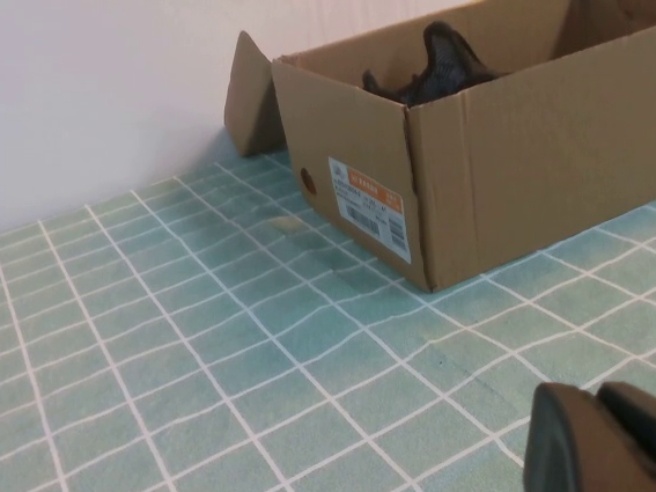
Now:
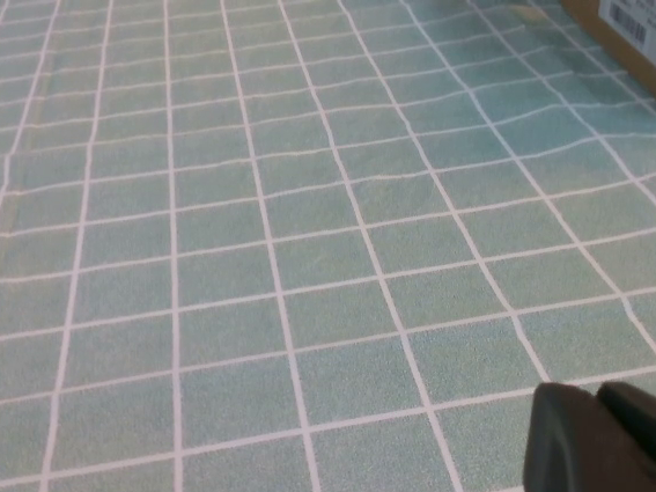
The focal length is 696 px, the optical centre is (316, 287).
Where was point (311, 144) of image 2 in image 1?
[107, 403]
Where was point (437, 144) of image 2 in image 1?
[228, 369]
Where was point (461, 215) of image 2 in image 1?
[260, 439]
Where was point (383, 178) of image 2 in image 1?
[182, 421]
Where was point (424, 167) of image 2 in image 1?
[219, 397]
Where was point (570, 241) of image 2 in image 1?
[360, 437]
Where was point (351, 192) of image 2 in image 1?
[152, 445]
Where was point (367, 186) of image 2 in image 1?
[167, 434]
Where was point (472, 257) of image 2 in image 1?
[277, 481]
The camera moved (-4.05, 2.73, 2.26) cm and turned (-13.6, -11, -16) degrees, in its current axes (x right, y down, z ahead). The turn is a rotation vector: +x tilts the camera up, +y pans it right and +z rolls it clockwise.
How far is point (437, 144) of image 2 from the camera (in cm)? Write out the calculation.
In image 1: (228, 369)
Lens distortion: small
Without the rotation = (228, 369) rotated by (13.6, 11, 16) degrees = (365, 196)
Parallax in x = 365 - 437 = -72 px
Pixels from centre = 365 - 316 = 49 px
Depth = (focal length × move right - pixels from centre × move ahead) / parallax = (696 × (-4.05) - 49 × 2.26) / (-72) = (-2818.8 - 110.74) / (-72) = -2929.54 / (-72) = 40.7 cm
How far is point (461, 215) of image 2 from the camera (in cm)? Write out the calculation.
In image 1: (260, 439)
Lens distortion: small
Without the rotation = (260, 439) rotated by (13.6, 11, 16) degrees = (377, 271)
Parallax in x = 377 - 461 = -84 px
Pixels from centre = 377 - 316 = 61 px
Depth = (focal length × move right - pixels from centre × move ahead) / parallax = (696 × (-4.05) - 61 × 2.26) / (-84) = (-2818.8 - 137.86) / (-84) = -2956.66 / (-84) = 35.2 cm
